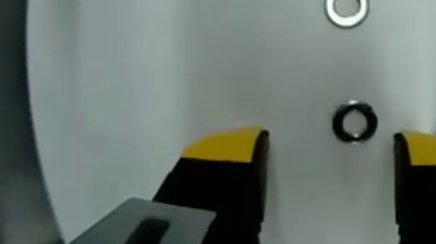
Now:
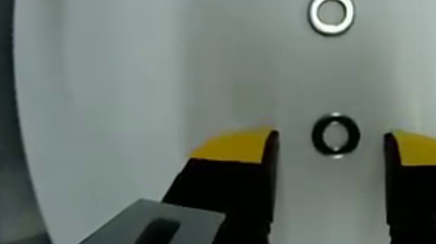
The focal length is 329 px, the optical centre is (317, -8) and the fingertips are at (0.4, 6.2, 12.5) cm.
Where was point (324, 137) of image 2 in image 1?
[343, 124]
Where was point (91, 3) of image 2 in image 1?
[108, 5]
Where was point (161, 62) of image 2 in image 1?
[179, 60]
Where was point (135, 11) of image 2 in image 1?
[153, 11]
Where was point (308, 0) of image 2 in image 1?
out of view
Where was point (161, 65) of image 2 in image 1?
[179, 63]
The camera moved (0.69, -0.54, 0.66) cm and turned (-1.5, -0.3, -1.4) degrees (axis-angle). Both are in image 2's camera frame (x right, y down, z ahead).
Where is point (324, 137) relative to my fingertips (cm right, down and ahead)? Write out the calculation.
Same point in image 1: (343, 124)
Lens distortion: too large to triangulate
Estimated depth: about 12.4 cm
Right of the camera: about 0.3 cm
Down from the camera: about 5.9 cm
Offset = (right, down, depth) - fingertips = (0.3, 5.9, 12.4) - (0.4, 6.2, 12.5) = (-0.1, -0.3, -0.1) cm
Would the fingertips close on that exact spot? yes
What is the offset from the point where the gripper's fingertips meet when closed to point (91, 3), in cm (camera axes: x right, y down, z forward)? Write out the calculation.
Same point in image 1: (108, 5)
Lens distortion: too large to triangulate
Estimated depth: about 13.7 cm
Right of the camera: about -11.3 cm
Down from the camera: about 0.6 cm
Offset = (right, down, depth) - fingertips = (-11.3, 0.6, 13.7) - (0.4, 6.2, 12.5) = (-11.7, -5.6, 1.2) cm
Would the fingertips close on that exact spot? no
